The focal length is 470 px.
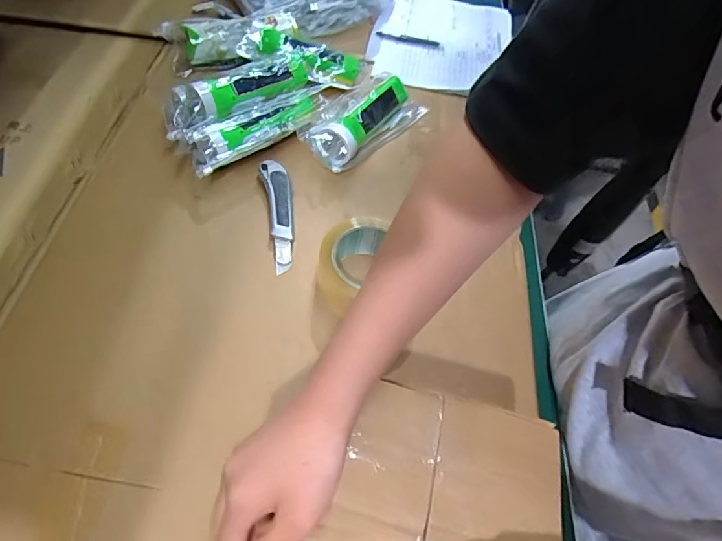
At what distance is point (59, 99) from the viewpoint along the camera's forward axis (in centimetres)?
62.8

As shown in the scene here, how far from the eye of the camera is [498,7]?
0.938 metres

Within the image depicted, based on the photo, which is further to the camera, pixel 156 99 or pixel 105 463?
pixel 156 99

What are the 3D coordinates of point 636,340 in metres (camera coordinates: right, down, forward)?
(0.220, 0.056, 0.400)

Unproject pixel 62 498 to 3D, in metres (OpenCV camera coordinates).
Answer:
(-0.258, 0.197, 0.378)

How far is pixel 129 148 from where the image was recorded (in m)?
0.602

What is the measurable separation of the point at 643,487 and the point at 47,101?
32.19 inches

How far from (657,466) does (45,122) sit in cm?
79.6

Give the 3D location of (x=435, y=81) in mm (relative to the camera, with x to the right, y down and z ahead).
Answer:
(115, -299, 752)

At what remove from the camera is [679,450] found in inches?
13.89

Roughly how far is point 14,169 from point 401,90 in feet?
1.799

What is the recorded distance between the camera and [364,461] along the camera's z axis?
31.7 cm

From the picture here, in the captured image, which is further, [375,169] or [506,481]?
[375,169]

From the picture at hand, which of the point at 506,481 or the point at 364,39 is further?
the point at 364,39

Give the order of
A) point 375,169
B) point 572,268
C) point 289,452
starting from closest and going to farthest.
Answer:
point 289,452 → point 375,169 → point 572,268

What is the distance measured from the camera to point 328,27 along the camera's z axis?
2.528 ft

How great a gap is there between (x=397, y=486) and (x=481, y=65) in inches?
27.47

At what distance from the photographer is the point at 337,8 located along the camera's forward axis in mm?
768

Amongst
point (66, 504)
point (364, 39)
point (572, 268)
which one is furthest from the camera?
point (572, 268)

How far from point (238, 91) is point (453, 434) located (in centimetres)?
48.8

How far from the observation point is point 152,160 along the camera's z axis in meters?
0.595

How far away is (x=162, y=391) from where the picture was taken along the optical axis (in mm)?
450

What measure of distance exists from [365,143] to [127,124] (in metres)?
0.337
